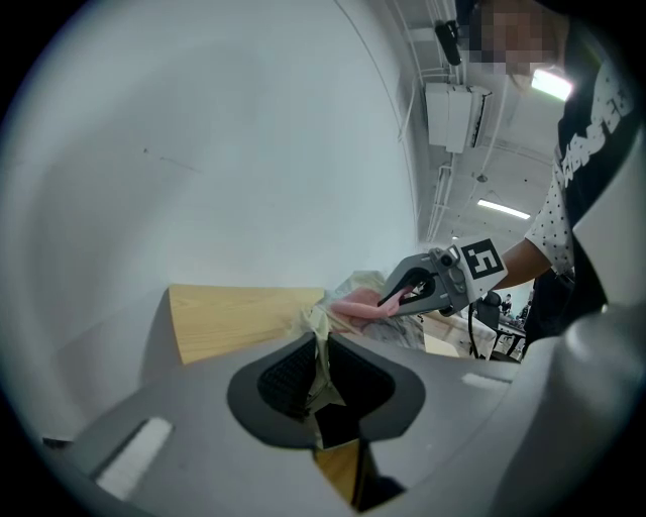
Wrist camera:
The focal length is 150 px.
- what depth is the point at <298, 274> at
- ~0.586 m
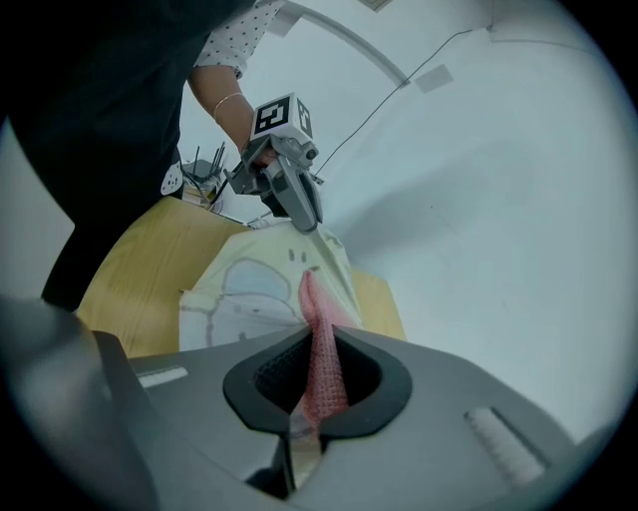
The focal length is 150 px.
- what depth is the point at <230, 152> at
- ~0.768 m
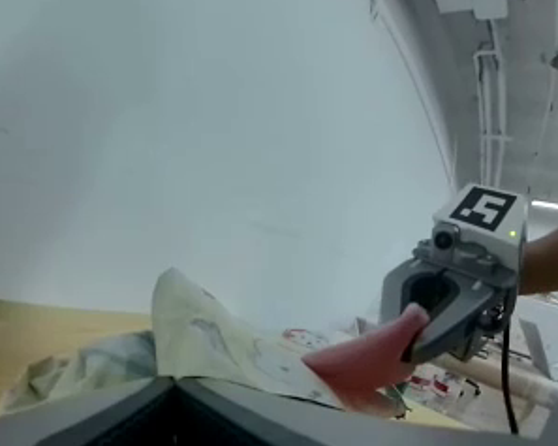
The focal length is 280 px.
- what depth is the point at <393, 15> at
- ~1.474 m
